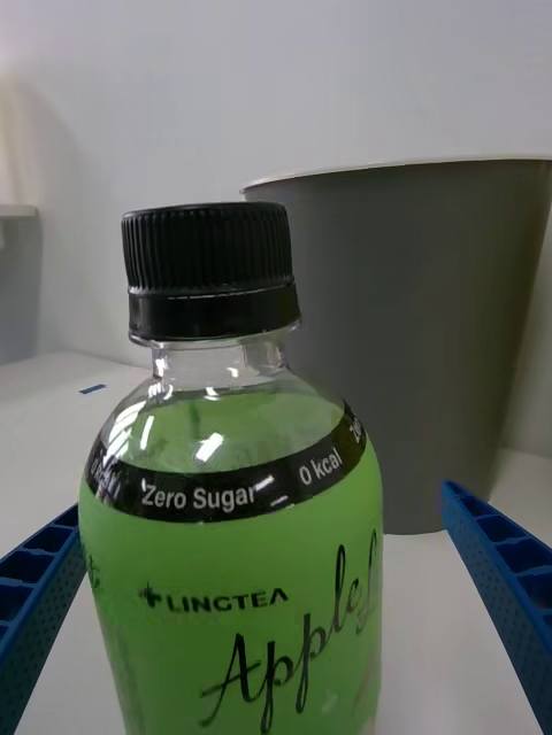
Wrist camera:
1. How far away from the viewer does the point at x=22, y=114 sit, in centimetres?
67.5 cm
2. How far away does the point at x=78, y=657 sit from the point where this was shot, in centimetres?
23.1 cm
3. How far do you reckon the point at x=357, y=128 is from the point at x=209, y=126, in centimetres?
17.7 cm
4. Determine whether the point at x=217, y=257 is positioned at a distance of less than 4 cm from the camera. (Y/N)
N
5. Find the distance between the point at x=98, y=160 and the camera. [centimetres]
61.2 cm
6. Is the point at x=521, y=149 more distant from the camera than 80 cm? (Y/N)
N
